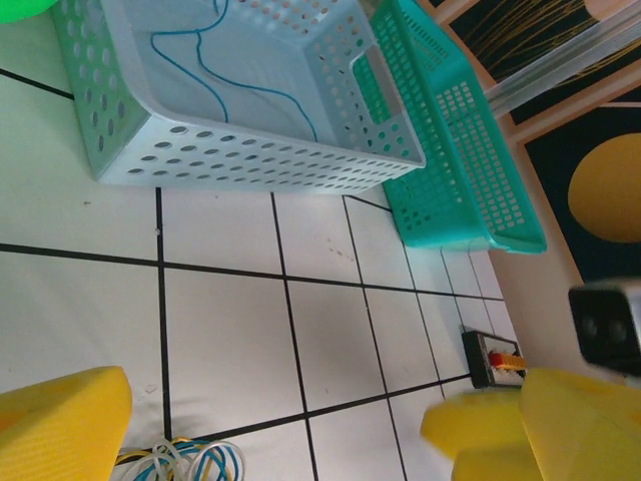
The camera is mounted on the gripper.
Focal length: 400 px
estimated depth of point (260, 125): 348 mm
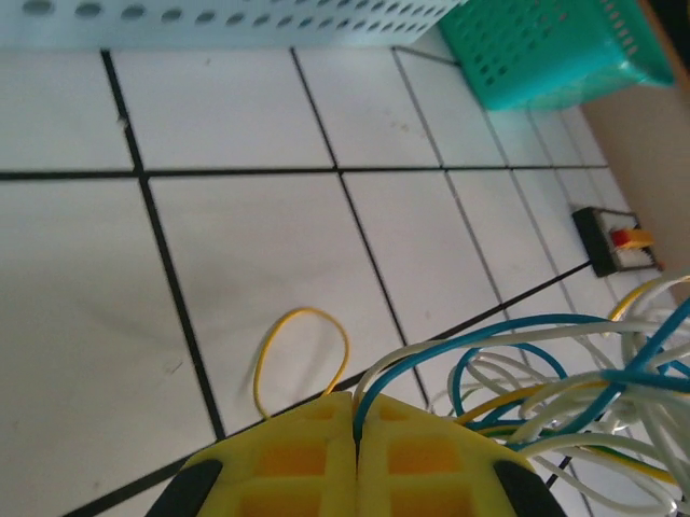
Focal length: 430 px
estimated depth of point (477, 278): 269 mm
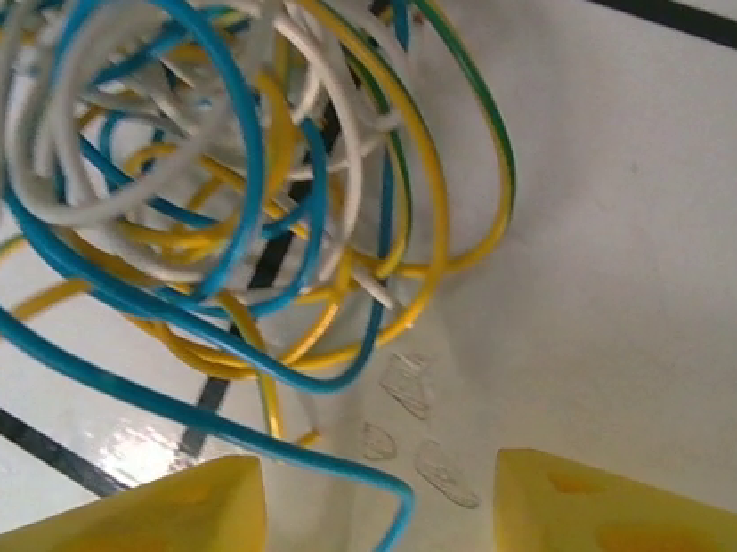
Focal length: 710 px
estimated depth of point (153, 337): 111 mm
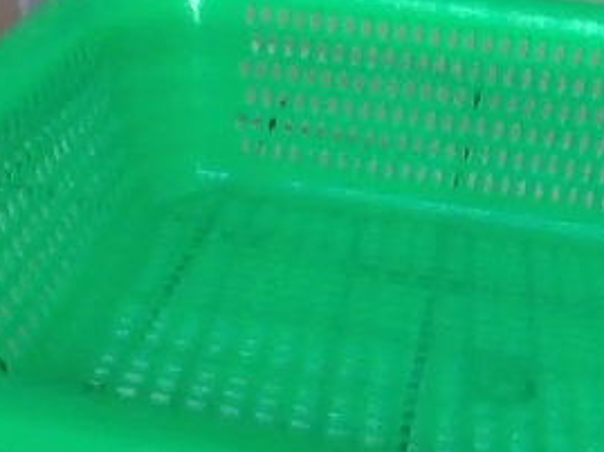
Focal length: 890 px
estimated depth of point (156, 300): 335 mm
